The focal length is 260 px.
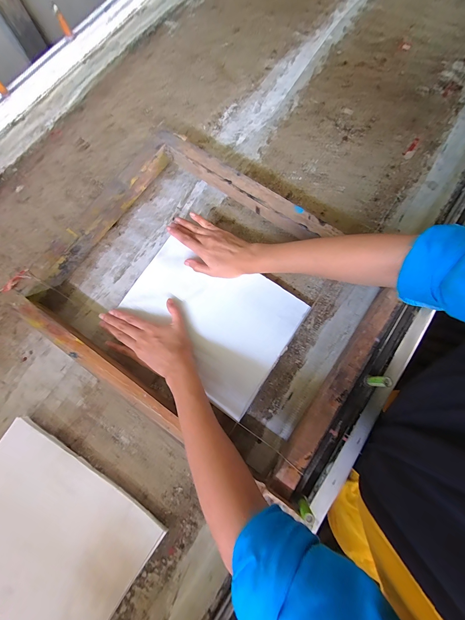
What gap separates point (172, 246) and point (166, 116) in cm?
29.9

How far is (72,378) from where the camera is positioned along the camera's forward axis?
0.422 meters

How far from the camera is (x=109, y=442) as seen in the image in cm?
39.8

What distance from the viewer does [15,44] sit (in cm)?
74.5

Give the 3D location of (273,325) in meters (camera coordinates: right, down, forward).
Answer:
(0.067, 0.025, 0.424)

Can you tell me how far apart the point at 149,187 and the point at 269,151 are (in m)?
0.244

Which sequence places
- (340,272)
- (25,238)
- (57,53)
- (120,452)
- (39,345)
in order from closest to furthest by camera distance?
(340,272) < (120,452) < (39,345) < (25,238) < (57,53)

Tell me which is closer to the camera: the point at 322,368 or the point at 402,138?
the point at 322,368

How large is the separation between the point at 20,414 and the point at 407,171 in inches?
31.31

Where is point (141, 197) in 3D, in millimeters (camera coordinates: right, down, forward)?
(-174, -215, 496)

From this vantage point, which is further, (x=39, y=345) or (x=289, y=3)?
(x=289, y=3)

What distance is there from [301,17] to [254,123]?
1.018ft

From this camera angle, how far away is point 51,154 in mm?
519

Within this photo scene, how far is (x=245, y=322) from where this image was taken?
428 mm

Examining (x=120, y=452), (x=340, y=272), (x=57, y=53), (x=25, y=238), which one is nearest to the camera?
(x=340, y=272)

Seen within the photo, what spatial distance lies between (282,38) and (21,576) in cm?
106.1

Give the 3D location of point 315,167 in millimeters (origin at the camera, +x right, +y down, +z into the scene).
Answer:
(161, -276, 503)

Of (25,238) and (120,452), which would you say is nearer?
(120,452)

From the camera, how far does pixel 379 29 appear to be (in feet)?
1.907

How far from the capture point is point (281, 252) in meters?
0.385

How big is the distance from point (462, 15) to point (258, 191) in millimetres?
696

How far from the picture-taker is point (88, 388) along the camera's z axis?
0.419m

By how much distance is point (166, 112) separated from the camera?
0.540 metres
